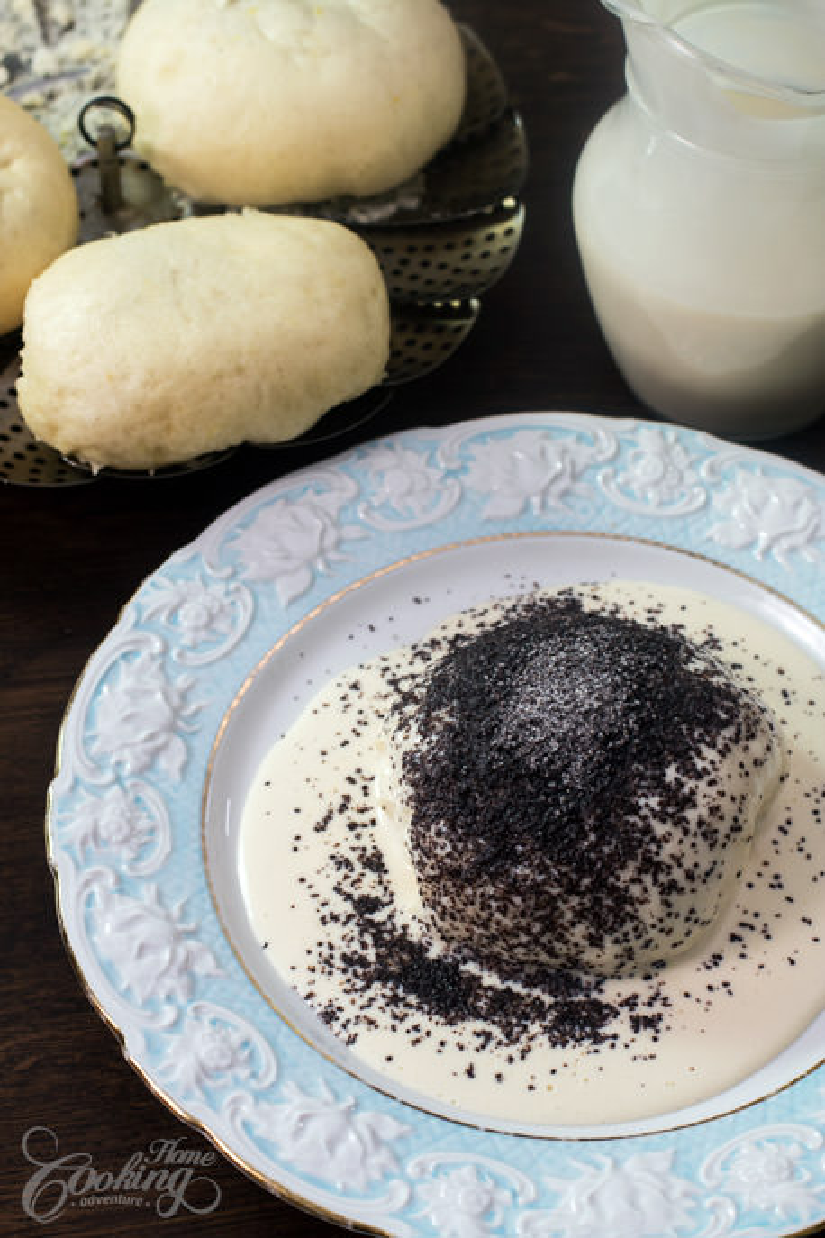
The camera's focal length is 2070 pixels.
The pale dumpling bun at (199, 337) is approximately 0.062m in width.
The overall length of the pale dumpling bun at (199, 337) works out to 0.103m.
